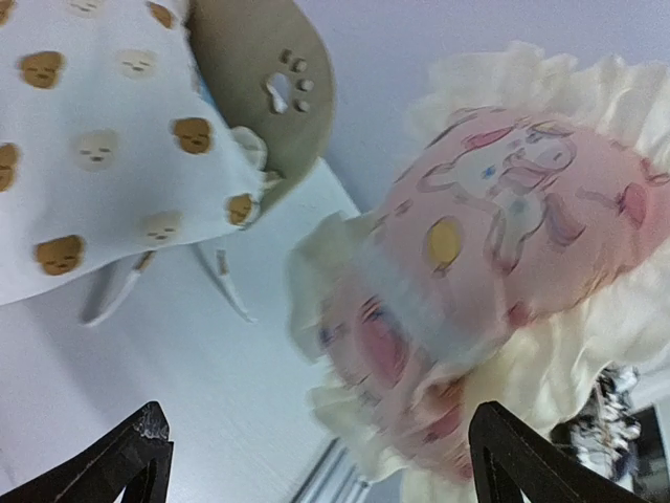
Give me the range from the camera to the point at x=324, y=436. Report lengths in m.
0.435 meters.
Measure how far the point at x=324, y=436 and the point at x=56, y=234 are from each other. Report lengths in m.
0.400 meters.
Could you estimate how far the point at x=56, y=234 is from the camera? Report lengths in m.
0.202 meters.
